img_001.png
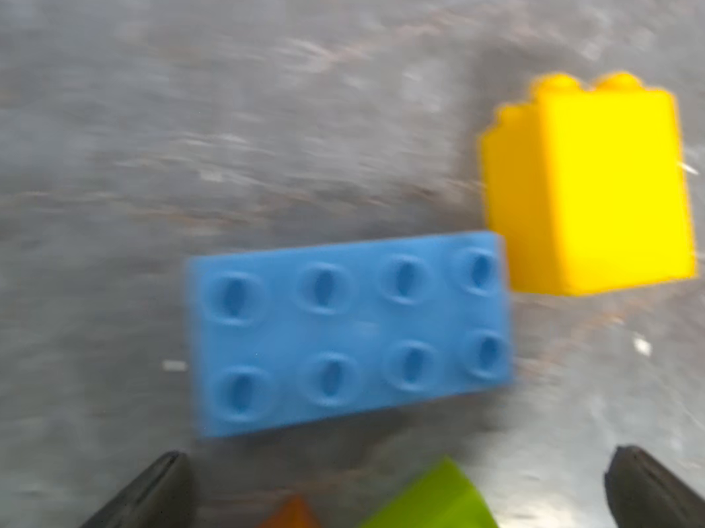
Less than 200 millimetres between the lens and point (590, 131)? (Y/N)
Y
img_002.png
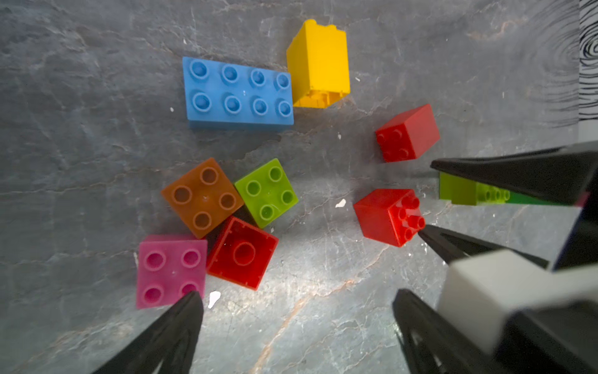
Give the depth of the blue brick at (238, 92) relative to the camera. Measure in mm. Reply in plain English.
124 millimetres or so.
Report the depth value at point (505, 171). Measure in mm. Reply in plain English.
115 millimetres.
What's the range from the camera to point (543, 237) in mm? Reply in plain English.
Point (543, 237) sits about 376 millimetres away.
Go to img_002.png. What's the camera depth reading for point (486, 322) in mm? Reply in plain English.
That's 60 millimetres.
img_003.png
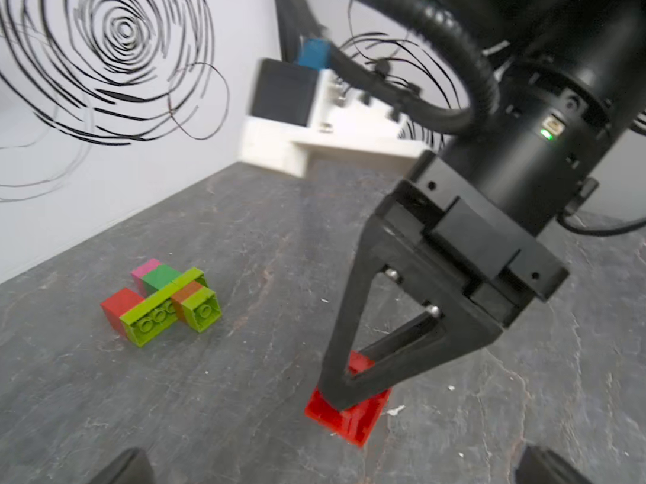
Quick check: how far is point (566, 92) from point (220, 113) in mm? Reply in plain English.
Approximately 678 millimetres.
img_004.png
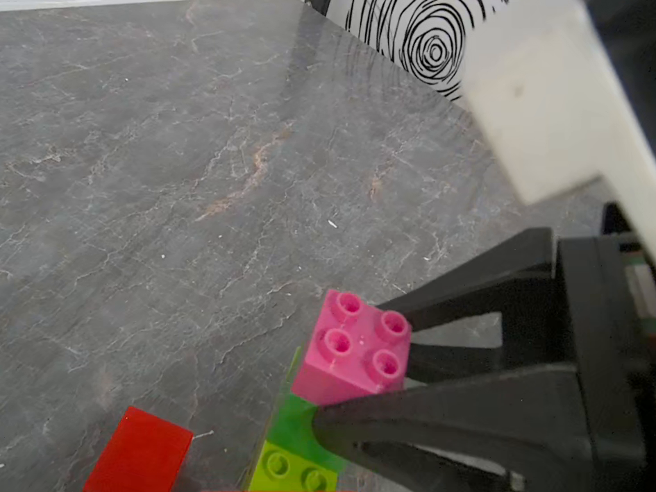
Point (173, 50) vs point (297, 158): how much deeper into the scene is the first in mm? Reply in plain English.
by 67 millimetres
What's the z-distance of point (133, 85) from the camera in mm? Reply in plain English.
It's about 437 millimetres away.
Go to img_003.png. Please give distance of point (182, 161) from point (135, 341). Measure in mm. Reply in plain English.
My estimate is 369 millimetres.
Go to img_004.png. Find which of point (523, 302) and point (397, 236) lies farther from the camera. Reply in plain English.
Point (397, 236) is the more distant one.
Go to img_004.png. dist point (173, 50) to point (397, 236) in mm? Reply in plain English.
It comes to 315 millimetres.
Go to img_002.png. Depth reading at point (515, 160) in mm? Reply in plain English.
It's 111 millimetres away.
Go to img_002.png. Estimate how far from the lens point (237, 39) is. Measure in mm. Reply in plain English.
Depth: 141 millimetres.
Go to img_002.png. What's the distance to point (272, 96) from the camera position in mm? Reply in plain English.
I'd say 132 millimetres.
